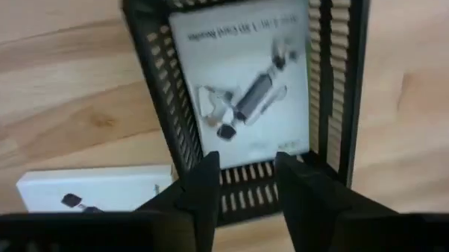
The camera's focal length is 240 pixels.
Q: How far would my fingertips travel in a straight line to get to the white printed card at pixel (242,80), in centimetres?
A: 11.4
